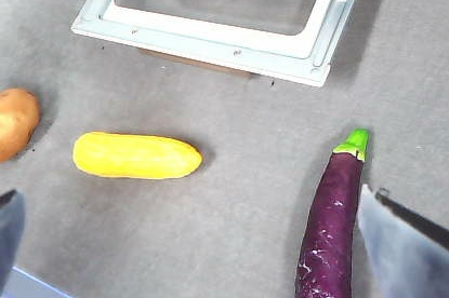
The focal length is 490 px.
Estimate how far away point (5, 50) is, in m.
0.63
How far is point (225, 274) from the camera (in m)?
0.42
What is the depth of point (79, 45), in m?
0.58
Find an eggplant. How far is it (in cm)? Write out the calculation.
Location: (324, 270)
Endpoints: (304, 234), (351, 239)
Size in the image = sqrt((351 - 304)^2 + (239 - 234)^2) = 47 px
Physical size ≈ 3.4 cm
Distance from the camera = focal length * physical size / size in the image = 490 * 3.4 / 47 = 35.4 cm
